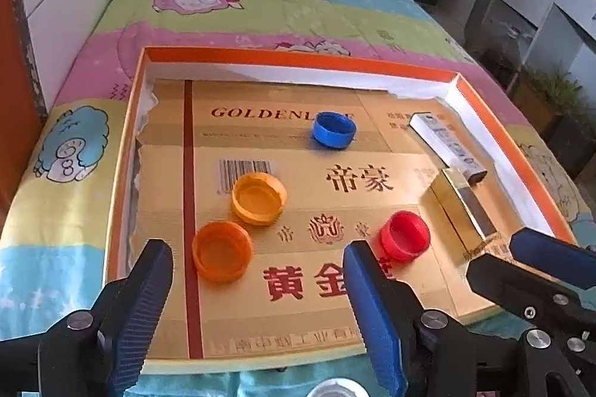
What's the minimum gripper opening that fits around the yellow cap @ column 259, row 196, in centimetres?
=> 3.0 cm
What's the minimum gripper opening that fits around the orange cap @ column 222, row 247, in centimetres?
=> 3.0 cm
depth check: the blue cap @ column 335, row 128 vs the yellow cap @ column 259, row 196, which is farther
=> the blue cap
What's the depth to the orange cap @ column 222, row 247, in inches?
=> 7.2 in
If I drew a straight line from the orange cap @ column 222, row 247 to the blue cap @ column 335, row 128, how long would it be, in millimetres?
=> 131 mm
